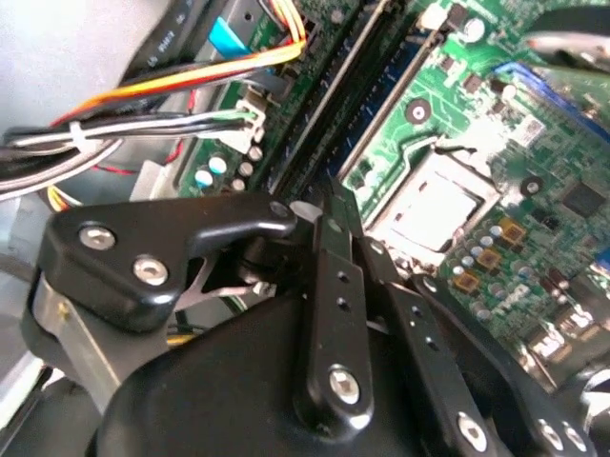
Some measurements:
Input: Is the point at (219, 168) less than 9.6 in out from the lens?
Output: Yes.
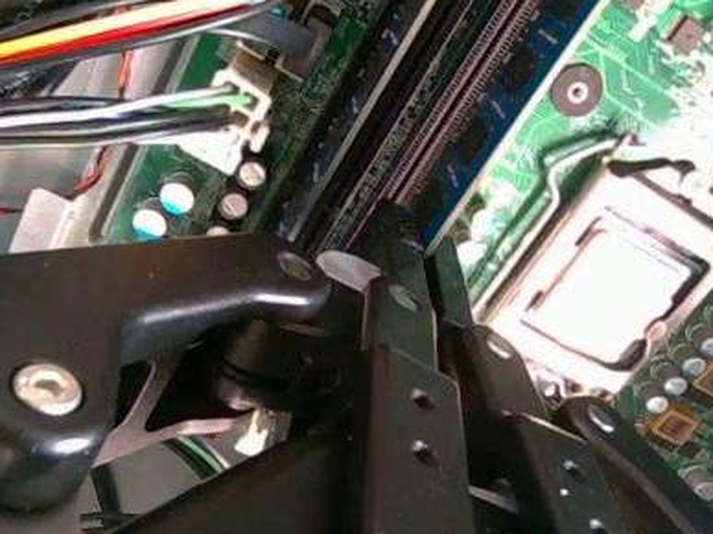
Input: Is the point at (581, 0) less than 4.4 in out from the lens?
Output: No.
